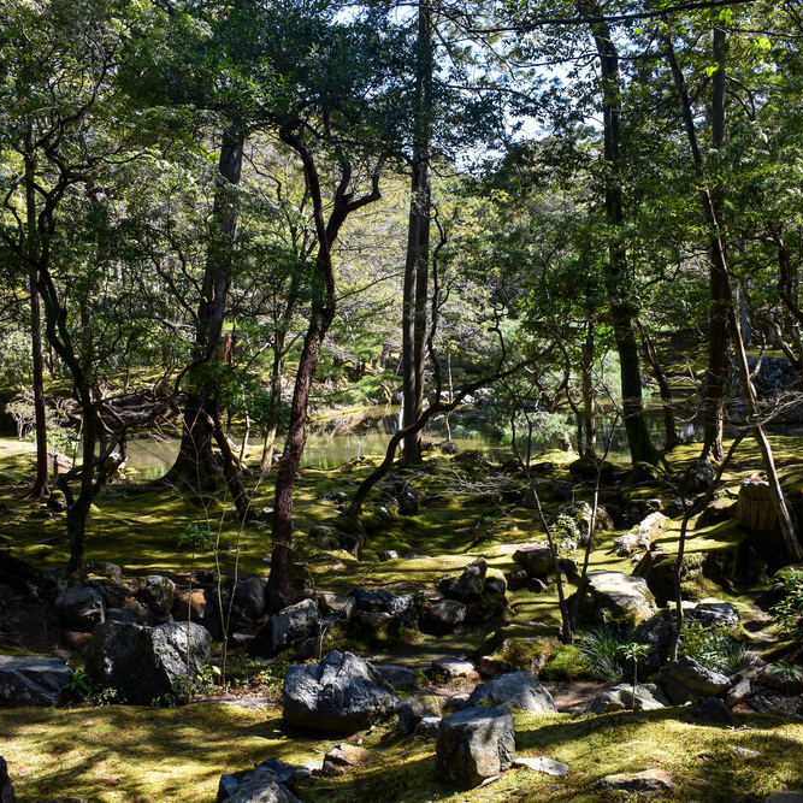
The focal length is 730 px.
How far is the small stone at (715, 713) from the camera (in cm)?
314.1
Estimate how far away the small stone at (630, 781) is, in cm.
242.6
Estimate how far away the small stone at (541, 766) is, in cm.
278.5
